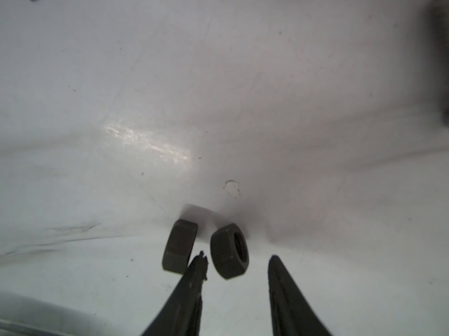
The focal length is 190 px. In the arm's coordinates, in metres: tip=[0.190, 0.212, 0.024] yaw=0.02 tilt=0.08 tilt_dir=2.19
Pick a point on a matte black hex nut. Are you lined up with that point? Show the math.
Matte black hex nut: at (229, 252)
Where the gripper would land: (232, 266)
Gap right in the picture ≈ -0.002 m
Gap up in the picture ≈ 0.013 m
Picture right, in the arm's axes = (cos(yaw), sin(yaw)) = (cos(0.02), sin(0.02)) = (1.000, 0.020)
Picture up, in the arm's axes = (-sin(yaw), cos(yaw)) = (-0.020, 1.000)
Move = gap right × picture right + gap up × picture up = -0.002 × (1.000, 0.020) + 0.013 × (-0.020, 1.000) = (-0.002, 0.013) m
Goal = tip + move = (0.190, 0.212) + (-0.002, 0.013) = (0.188, 0.225) m
Distance to move = √((-0.002)² + 0.013²) = 0.013 m
Lined up (within 0.02 m)? 0.013 < 0.02, so yes
